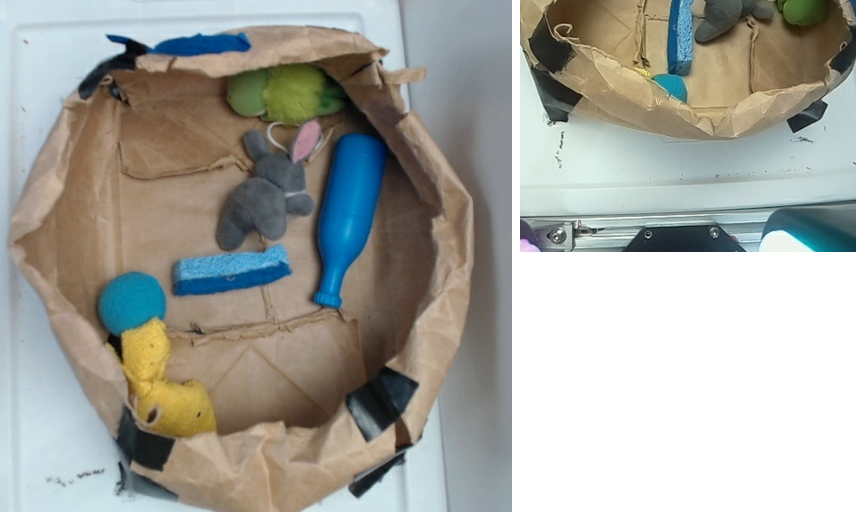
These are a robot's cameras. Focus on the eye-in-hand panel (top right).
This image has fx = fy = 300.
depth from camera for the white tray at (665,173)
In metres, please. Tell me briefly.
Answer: From where the picture was taken, the white tray at (665,173) is about 0.280 metres away.
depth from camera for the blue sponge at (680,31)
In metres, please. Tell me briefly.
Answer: From where the picture was taken, the blue sponge at (680,31) is about 0.268 metres away.
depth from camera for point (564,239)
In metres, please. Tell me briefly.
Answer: From where the picture was taken, point (564,239) is about 0.262 metres away.
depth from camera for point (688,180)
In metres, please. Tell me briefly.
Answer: From where the picture was taken, point (688,180) is about 0.282 metres away.
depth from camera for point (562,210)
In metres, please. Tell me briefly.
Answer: From where the picture was taken, point (562,210) is about 0.266 metres away.
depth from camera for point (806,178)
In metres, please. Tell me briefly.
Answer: From where the picture was taken, point (806,178) is about 0.294 metres away.
